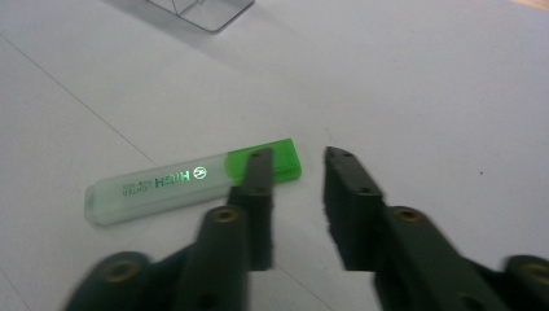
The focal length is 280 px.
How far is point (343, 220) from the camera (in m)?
0.081
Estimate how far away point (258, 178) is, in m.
0.086
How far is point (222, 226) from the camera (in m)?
0.067
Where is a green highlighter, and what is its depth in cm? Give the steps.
Location: (128, 197)
Endpoints: (85, 206), (297, 158)
Apparent size = √((297 - 85)² + (206 - 158)²) = 217 px
True size ≈ 11.9 cm
Distance = focal length · true size / apparent size = 280 · 11.9 / 217 = 15.4 cm
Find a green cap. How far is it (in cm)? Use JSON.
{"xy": [286, 166], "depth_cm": 16.0}
